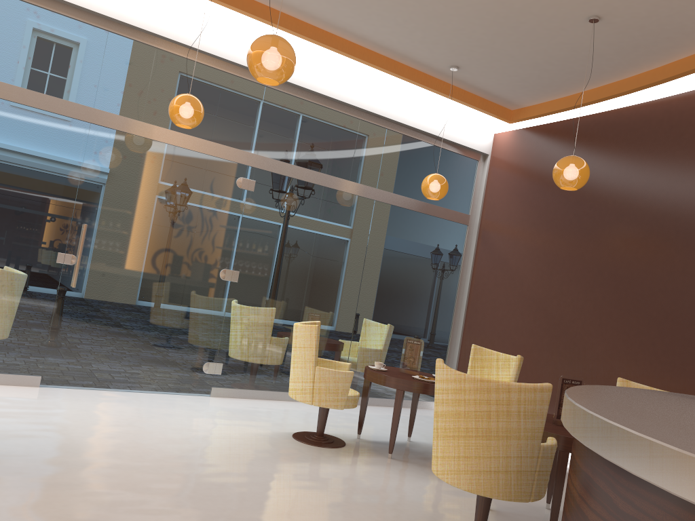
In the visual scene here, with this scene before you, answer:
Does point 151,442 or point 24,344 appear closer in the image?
point 151,442

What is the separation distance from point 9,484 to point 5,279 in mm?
2655

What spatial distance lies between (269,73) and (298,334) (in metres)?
2.36

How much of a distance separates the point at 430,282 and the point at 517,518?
4.04 meters

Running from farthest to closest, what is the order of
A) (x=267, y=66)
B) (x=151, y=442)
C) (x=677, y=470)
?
(x=151, y=442) → (x=267, y=66) → (x=677, y=470)

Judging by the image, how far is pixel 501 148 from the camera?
26.4ft

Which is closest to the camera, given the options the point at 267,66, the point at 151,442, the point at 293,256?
the point at 267,66

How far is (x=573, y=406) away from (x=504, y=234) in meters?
6.05

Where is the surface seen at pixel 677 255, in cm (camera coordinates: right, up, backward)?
(309, 5, -563)

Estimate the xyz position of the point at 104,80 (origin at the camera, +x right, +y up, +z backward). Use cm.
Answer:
(-231, 171, -572)

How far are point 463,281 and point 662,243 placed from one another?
9.17 ft

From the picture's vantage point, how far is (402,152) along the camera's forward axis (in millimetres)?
7537

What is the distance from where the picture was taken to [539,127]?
7.52 meters

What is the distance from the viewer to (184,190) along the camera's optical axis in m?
6.15

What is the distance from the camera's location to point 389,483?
4.40m

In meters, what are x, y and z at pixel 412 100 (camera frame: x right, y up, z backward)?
(0.81, 1.99, -7.48)

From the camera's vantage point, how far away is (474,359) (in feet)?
20.4

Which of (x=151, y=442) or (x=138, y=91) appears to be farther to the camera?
(x=138, y=91)

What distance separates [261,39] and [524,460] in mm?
2812

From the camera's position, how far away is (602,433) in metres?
1.61

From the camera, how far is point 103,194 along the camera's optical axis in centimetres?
575

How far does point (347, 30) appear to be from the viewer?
6237mm

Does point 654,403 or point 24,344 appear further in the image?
point 24,344
